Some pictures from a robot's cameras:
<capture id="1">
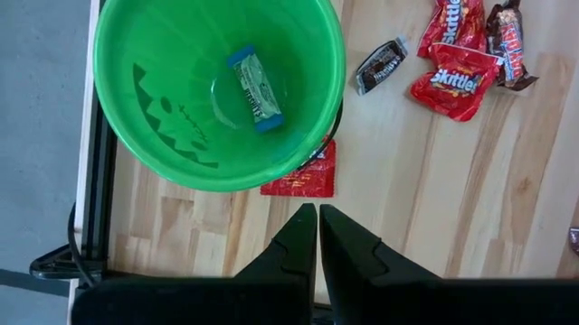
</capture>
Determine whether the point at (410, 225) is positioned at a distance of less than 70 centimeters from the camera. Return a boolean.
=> True
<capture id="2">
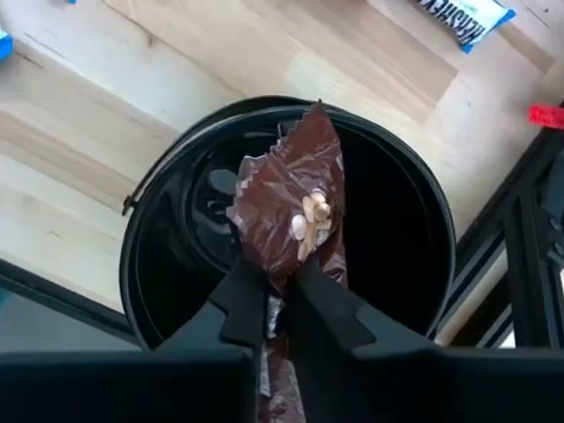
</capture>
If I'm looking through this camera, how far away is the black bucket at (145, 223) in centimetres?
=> About 15.2 centimeters
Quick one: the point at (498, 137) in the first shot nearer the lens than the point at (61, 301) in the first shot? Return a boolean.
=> True
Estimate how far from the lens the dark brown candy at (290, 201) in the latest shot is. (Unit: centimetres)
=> About 9.3 centimeters
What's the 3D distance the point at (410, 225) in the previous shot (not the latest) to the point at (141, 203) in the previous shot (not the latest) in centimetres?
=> About 31.7 centimeters
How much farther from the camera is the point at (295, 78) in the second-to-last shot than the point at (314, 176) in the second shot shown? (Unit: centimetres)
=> 20.1 centimeters
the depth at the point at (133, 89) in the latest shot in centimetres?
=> About 23.7 centimeters
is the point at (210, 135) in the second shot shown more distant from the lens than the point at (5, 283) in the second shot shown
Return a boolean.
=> False
